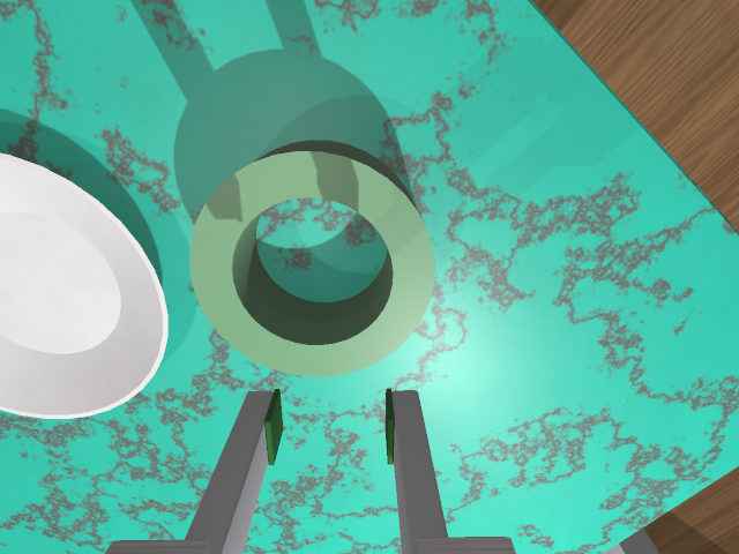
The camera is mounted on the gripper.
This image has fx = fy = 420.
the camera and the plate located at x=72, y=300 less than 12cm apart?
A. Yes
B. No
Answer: B.
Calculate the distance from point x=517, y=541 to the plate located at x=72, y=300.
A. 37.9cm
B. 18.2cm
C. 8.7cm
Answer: A.
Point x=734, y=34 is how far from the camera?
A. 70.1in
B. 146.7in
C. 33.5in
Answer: C.
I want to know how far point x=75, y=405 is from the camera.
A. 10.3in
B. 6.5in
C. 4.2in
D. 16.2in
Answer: A.
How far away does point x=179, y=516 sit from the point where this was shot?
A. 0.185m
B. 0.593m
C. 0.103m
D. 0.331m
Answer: D.
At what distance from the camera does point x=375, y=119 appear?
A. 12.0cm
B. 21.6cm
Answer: B.
